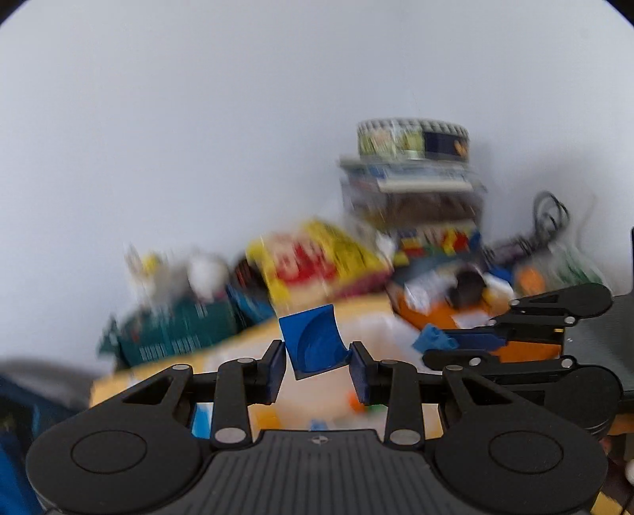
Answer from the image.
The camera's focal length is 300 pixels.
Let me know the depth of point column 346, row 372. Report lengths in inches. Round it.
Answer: ~17 inches
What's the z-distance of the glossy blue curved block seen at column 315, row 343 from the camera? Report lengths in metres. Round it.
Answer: ~0.14 metres
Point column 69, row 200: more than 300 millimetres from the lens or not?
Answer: yes
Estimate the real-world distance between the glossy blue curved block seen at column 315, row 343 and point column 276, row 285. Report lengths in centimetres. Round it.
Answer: ~40 centimetres
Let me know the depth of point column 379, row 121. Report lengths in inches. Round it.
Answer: ~20 inches
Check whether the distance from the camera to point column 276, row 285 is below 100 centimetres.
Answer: yes
